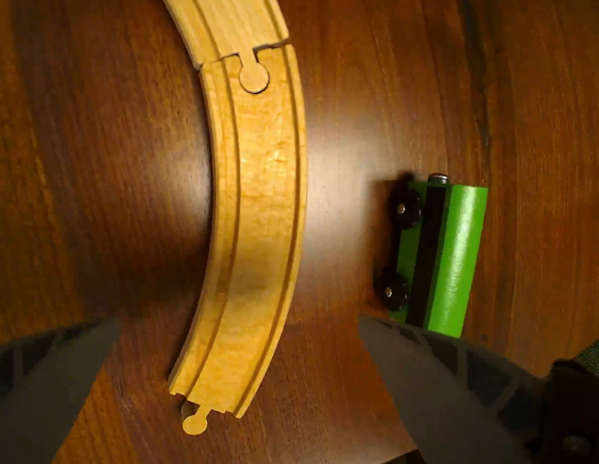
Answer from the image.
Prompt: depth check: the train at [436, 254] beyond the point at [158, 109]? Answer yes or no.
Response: yes

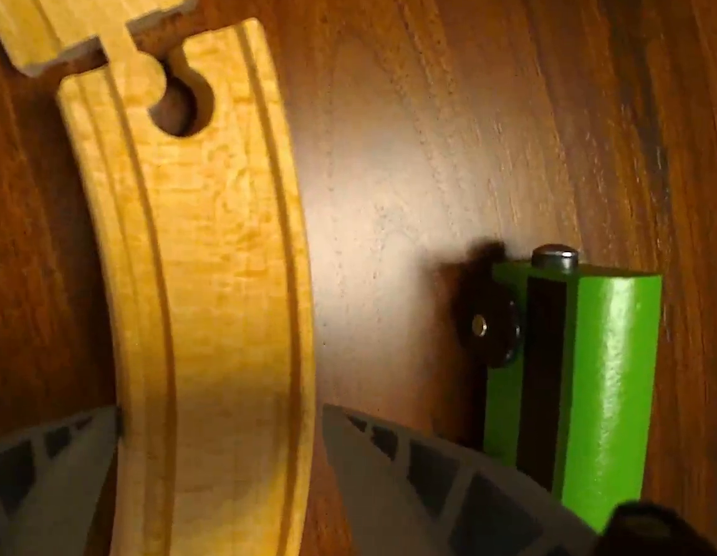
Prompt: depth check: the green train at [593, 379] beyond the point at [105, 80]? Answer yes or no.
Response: yes

